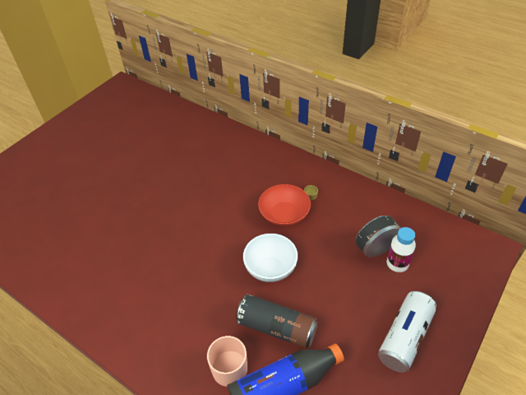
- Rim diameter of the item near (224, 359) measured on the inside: 5.8 cm
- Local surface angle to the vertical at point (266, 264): 90 deg
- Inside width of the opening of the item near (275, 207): 10.5 cm
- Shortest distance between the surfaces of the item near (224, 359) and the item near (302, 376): 0.6 cm
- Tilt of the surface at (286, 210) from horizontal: 0 deg
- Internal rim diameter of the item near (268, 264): 9.6 cm
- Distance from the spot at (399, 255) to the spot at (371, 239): 5.7 cm
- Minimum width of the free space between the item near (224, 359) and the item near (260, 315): 4.0 cm
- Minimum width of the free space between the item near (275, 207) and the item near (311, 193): 0.9 cm
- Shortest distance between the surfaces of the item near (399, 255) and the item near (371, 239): 0.7 cm
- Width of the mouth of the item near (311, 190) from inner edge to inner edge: 2.8 cm
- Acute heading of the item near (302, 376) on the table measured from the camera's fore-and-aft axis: 67 deg
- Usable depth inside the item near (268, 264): 3.7 cm
